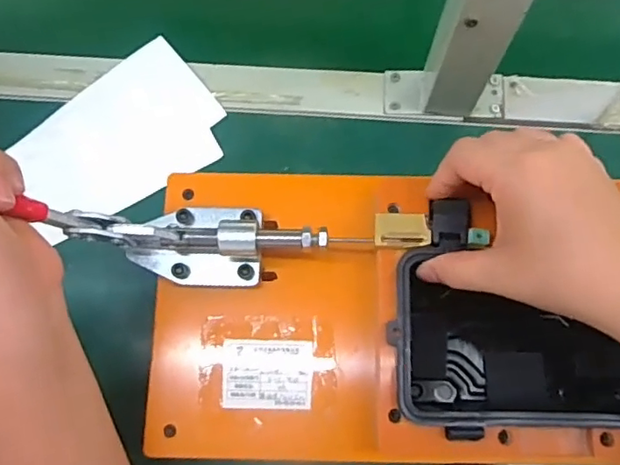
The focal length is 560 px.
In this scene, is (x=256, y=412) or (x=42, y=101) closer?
(x=256, y=412)

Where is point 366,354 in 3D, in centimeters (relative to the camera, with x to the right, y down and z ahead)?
(3.5, 7.5, 33.7)

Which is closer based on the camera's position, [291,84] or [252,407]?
[252,407]

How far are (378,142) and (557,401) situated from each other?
0.242 metres

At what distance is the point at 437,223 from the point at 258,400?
5.93 inches

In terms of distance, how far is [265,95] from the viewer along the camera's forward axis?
18.66 inches

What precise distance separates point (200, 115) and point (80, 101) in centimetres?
10.0

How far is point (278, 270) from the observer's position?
1.172 ft

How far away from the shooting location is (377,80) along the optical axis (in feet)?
1.557

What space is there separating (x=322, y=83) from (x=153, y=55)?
146mm

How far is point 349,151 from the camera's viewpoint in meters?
0.472

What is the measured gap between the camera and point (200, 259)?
0.357 metres

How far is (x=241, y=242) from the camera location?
0.324m

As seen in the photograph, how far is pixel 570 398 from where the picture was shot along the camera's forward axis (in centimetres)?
36.7

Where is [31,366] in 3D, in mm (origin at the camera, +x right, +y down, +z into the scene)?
(-123, 60, 252)

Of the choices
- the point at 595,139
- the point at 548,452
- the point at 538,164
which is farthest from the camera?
the point at 595,139

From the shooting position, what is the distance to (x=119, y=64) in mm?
489

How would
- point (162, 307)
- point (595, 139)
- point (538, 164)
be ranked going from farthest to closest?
point (595, 139)
point (162, 307)
point (538, 164)

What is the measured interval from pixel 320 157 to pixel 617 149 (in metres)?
0.245

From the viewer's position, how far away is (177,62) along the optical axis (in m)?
0.485

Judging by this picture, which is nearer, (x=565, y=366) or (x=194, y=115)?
(x=565, y=366)

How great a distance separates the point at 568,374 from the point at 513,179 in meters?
0.180

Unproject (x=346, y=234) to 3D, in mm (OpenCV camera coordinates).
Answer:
(24, 2, 354)
